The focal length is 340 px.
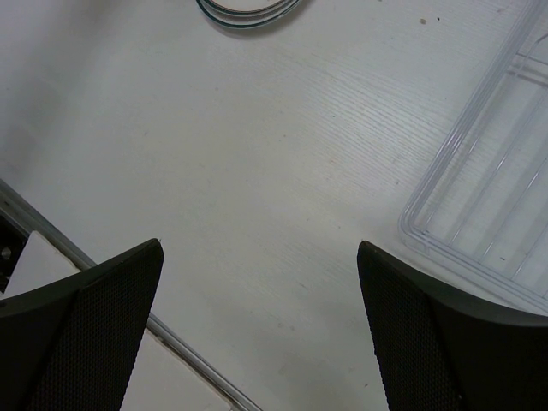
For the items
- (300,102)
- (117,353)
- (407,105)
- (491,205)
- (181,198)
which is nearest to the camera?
(117,353)

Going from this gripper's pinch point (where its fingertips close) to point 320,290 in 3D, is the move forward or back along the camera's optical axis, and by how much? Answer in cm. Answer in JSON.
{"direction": "forward", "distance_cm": 24.1}

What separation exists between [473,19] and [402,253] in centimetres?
26.1

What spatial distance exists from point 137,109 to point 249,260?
0.28 metres

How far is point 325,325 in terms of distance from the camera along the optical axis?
0.39 metres

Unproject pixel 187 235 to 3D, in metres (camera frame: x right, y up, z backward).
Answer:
(-0.116, -0.034, -0.447)

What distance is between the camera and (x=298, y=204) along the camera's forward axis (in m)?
0.40

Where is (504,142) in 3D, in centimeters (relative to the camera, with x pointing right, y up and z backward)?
(23.5, 7.0, -33.9)

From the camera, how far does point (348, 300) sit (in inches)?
14.95

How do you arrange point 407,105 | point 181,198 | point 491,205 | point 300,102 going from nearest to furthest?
point 491,205, point 407,105, point 300,102, point 181,198

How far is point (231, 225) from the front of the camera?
1.403 feet

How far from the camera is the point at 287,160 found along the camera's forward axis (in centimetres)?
40.9

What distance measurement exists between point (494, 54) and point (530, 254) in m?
0.21

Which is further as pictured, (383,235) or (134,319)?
(383,235)

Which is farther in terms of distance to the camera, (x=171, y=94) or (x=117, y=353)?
(x=171, y=94)

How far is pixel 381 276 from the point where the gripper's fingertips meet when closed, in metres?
0.06

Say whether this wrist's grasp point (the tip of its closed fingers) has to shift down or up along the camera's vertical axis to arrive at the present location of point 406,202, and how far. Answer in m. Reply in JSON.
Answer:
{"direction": "up", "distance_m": 0.025}

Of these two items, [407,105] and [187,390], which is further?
[187,390]

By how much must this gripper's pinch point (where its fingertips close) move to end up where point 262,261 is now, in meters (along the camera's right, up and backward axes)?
(-0.008, -0.046, -0.264)

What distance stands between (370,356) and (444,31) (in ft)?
1.20

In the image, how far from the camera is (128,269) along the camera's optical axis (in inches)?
4.46

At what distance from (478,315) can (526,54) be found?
38.6 cm

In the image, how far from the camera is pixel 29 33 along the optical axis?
55.7 cm

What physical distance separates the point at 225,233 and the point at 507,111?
340 mm

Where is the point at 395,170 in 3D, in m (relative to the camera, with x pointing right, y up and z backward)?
(0.134, 0.044, -0.370)

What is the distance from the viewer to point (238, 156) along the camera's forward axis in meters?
0.43

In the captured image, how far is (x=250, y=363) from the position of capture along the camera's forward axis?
1.354 ft
